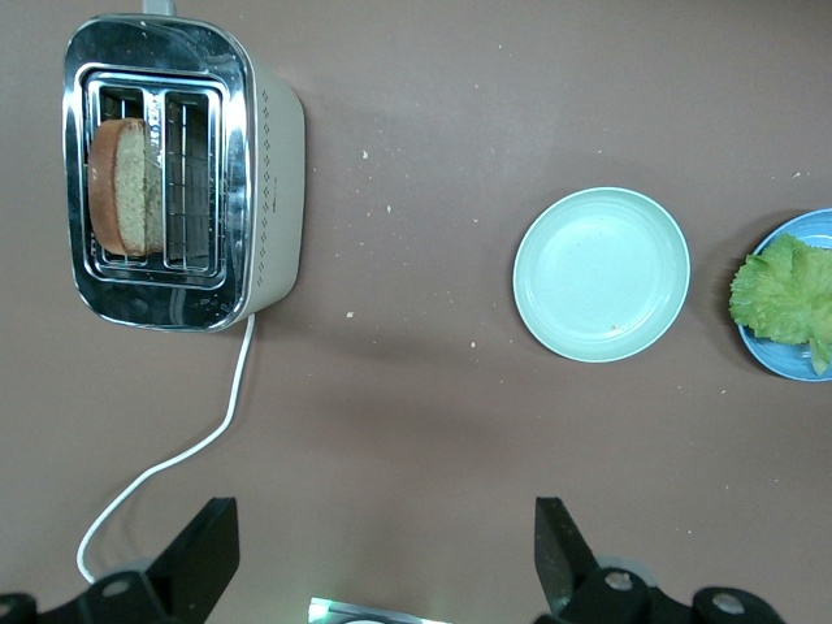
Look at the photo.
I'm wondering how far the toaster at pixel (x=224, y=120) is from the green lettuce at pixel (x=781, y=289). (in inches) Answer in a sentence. The green lettuce at pixel (x=781, y=289) and the toaster at pixel (x=224, y=120) sit about 23.0 in from each other.
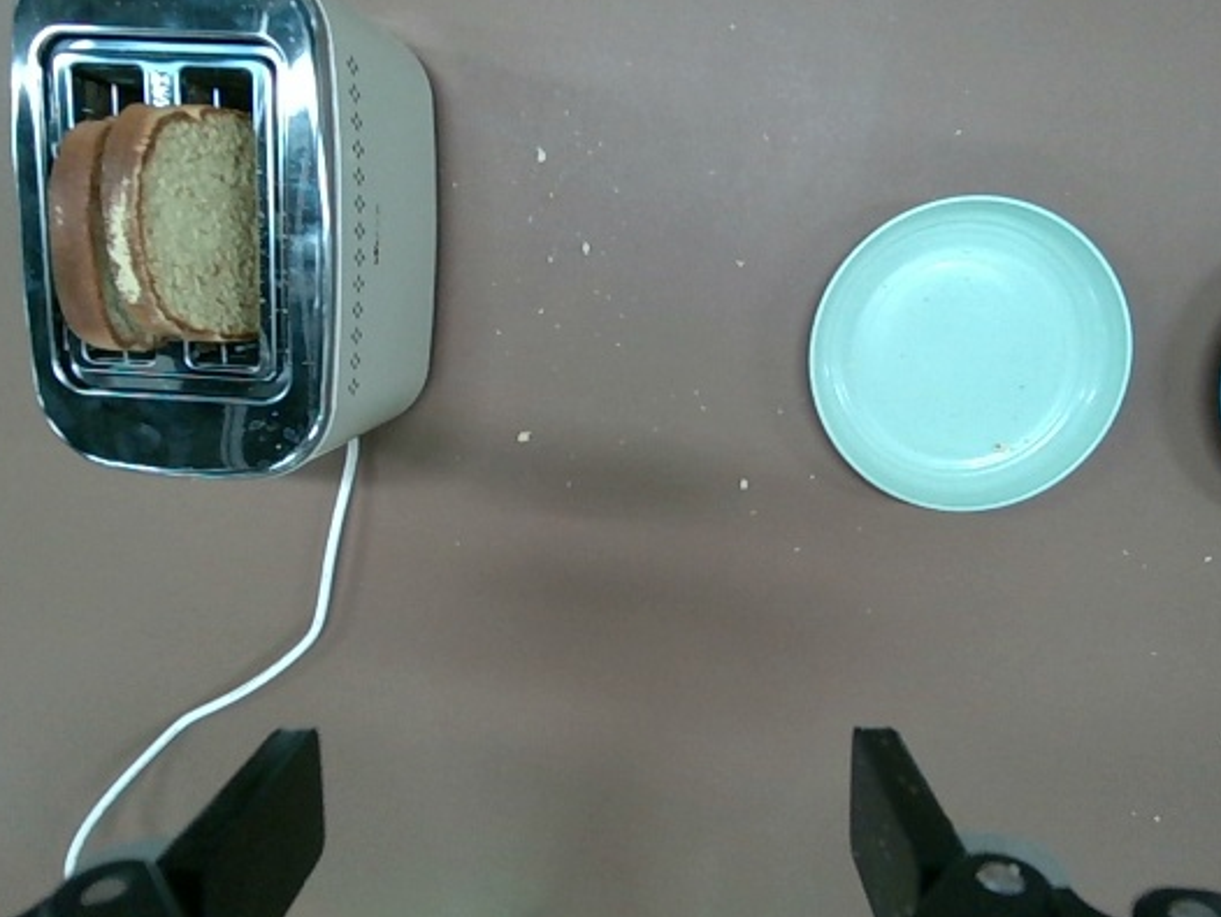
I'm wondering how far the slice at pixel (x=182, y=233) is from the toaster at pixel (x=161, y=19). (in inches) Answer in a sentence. The toaster at pixel (x=161, y=19) and the slice at pixel (x=182, y=233) sit about 3.8 in from each other.
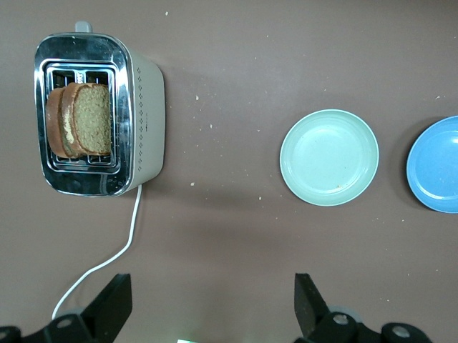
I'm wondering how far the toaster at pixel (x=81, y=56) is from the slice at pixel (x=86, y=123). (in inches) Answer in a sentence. The slice at pixel (x=86, y=123) and the toaster at pixel (x=81, y=56) sit about 3.9 in from each other.
